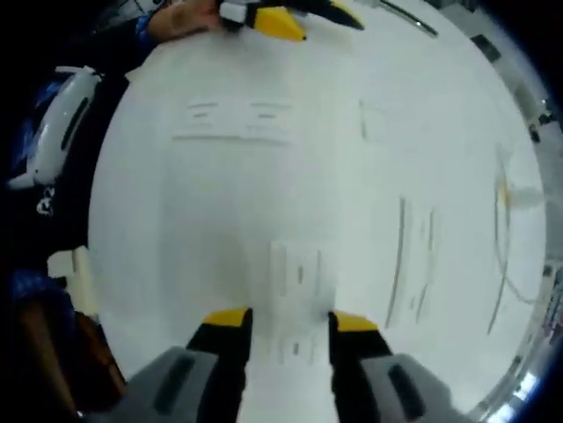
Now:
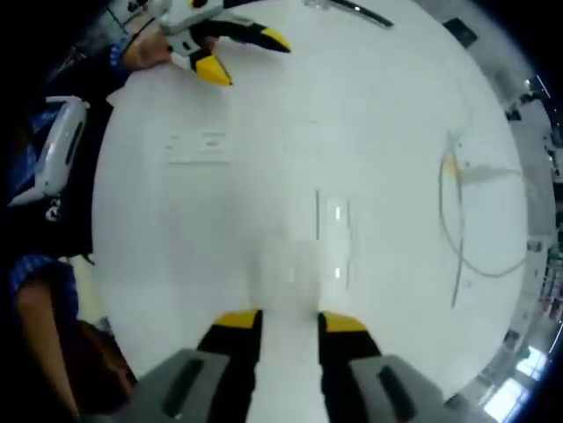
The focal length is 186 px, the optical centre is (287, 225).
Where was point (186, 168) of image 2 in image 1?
[217, 146]
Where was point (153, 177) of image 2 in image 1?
[167, 156]
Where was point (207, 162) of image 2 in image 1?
[250, 140]
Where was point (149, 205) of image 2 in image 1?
[157, 195]
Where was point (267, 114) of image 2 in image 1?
[335, 91]
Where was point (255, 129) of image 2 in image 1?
[321, 107]
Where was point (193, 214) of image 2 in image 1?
[225, 213]
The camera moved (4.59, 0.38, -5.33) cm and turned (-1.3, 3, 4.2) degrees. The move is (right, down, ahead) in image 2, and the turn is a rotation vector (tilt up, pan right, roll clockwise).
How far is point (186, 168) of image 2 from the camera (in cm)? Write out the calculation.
Match in image 1: (217, 146)
Lens distortion: too large to triangulate
Depth ≈ 16.9 cm
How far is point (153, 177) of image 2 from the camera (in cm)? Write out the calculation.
Match in image 1: (167, 156)
Lens distortion: too large to triangulate
Depth ≈ 16.7 cm
